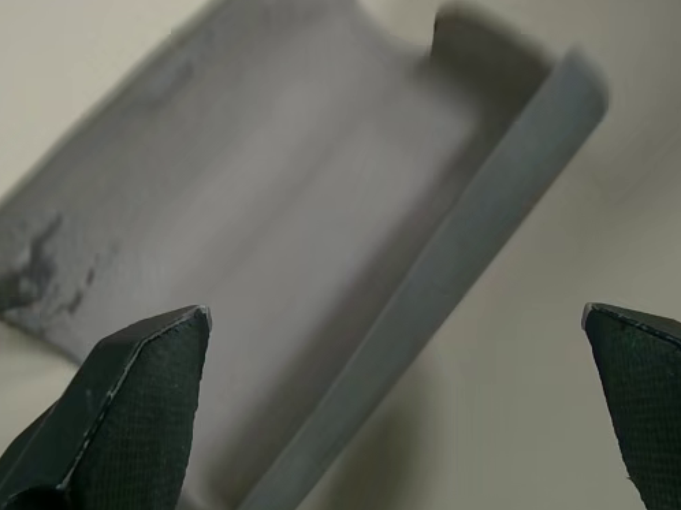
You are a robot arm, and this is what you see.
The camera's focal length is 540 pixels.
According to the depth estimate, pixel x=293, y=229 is 166mm from the camera.
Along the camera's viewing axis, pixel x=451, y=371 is 139mm out.
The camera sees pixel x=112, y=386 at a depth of 66mm.
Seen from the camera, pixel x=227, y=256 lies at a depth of 165mm.
